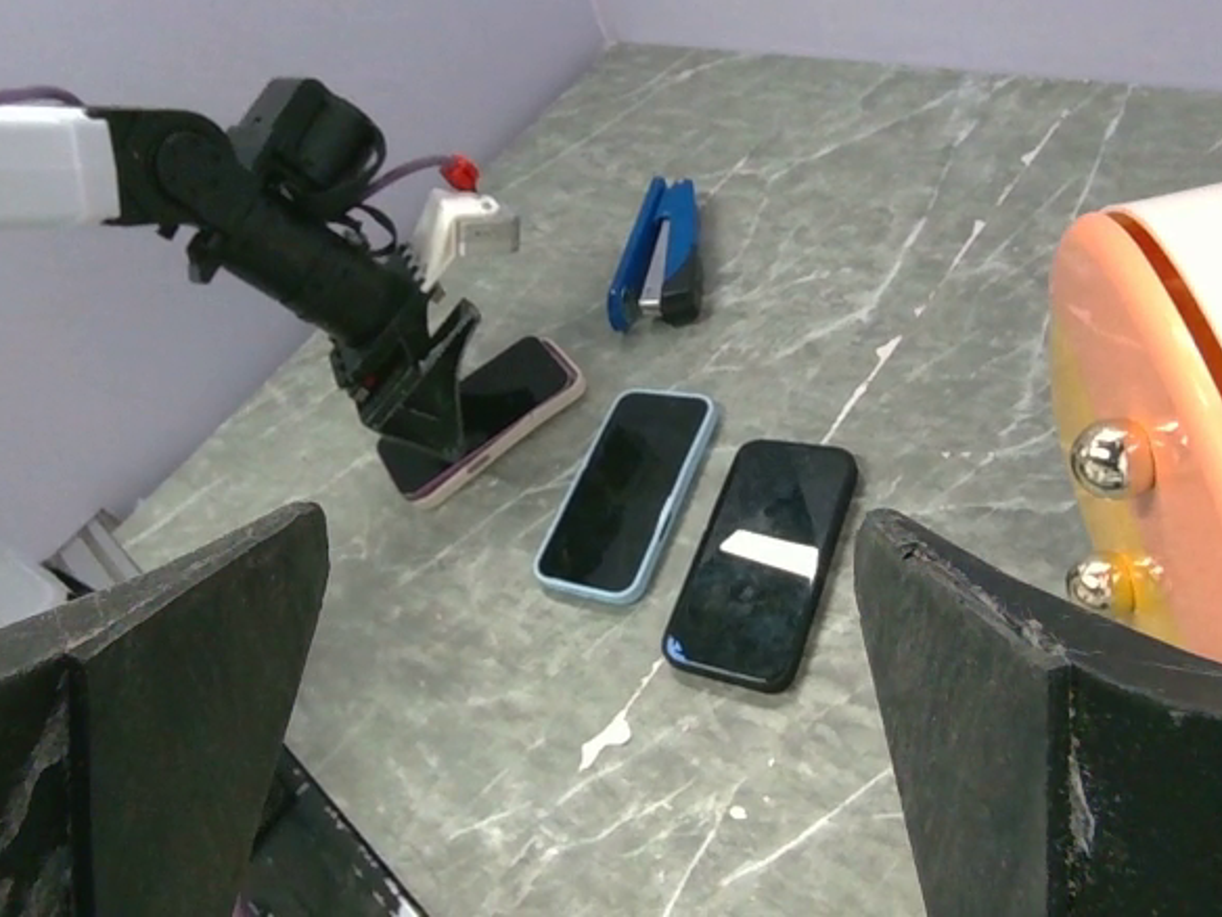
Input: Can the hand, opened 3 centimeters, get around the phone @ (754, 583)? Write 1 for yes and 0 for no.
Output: 0
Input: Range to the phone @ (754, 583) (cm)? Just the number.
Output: 50.0
